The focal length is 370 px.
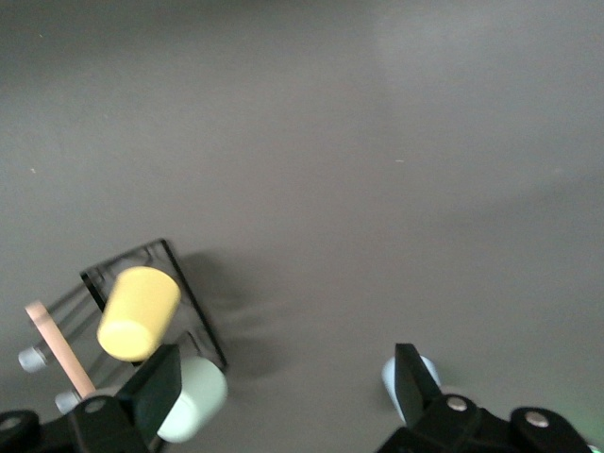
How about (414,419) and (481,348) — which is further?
(481,348)

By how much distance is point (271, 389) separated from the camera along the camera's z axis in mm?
584

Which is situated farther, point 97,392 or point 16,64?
point 16,64

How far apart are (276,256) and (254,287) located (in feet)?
0.192

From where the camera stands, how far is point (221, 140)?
47.9cm

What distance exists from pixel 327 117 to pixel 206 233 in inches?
9.05

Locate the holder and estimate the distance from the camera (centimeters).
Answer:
[189, 293], 53.3 centimeters

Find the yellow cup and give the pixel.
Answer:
(139, 313)

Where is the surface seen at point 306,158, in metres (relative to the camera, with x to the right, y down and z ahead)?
(0.002, -0.093, 0.487)

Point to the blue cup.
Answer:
[389, 375]

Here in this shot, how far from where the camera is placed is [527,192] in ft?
1.655

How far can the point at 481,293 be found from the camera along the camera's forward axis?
1.788 feet

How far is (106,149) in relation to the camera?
1.574 feet

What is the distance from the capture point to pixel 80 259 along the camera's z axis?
1.704 ft

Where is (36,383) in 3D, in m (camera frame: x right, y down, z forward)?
(-0.425, 0.247, 0.573)

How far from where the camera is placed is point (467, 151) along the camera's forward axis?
1.601 ft

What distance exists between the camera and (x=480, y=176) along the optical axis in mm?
498

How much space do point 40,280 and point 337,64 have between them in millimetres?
516

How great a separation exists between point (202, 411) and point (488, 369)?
17.42 inches

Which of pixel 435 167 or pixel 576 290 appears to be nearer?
pixel 435 167
